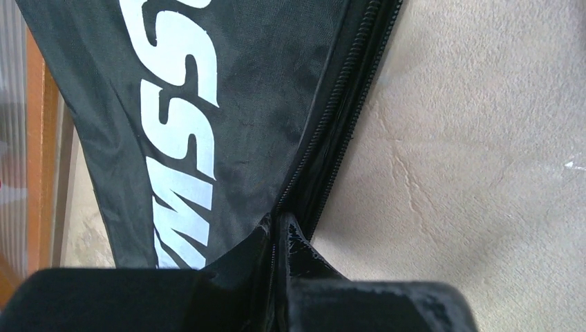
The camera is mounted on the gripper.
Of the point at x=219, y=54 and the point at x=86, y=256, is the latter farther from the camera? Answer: yes
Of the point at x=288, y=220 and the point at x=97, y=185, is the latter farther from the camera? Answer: yes
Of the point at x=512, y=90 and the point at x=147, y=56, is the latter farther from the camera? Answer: yes
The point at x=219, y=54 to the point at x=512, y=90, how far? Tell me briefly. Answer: The distance from the point at x=219, y=54 to the point at x=512, y=90 is 11.8 cm.
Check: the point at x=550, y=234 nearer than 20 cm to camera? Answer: yes
